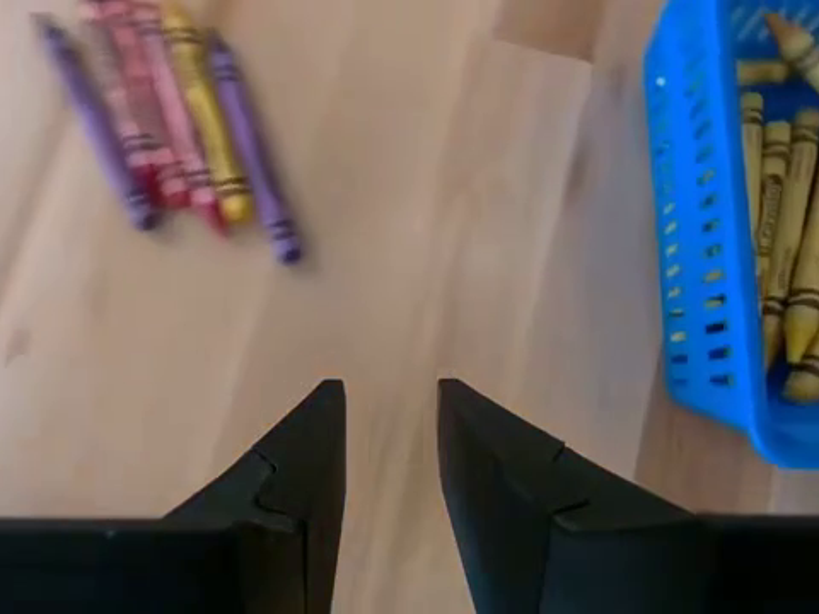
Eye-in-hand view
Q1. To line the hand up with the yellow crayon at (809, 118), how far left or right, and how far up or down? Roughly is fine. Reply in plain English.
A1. It needs 15 centimeters right and 5 centimeters up.

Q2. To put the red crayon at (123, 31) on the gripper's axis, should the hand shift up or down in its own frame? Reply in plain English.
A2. Go up.

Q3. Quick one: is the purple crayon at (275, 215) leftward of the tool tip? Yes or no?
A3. yes

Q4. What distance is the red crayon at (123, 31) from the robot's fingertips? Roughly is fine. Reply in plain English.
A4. About 18 centimeters from the red crayon at (123, 31).

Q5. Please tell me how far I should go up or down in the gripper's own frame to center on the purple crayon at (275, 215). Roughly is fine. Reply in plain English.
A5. About 2 centimeters up.

